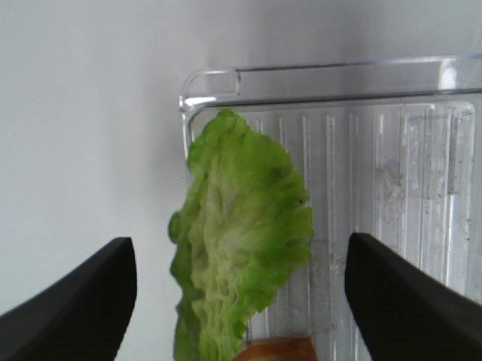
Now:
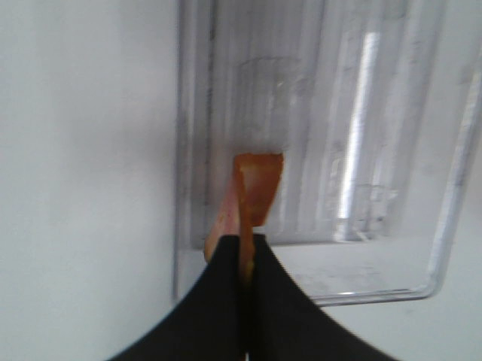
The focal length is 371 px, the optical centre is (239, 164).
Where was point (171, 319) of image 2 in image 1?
on the gripper
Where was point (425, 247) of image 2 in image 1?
out of view
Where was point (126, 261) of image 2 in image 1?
out of view
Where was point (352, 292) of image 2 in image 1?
out of view
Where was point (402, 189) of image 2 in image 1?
out of view
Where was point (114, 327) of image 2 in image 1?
out of view
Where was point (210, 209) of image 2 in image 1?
out of view
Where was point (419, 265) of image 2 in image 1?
out of view
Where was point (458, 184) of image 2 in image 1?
out of view
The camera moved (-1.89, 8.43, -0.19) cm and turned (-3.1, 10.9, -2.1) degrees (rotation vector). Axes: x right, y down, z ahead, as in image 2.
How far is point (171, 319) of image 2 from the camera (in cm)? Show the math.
Same point in image 1: it moves with the camera, so can't triangulate
Depth ≈ 7.3 cm
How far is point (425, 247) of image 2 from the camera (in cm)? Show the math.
Same point in image 1: out of view, so can't triangulate
Depth ≈ 24.1 cm
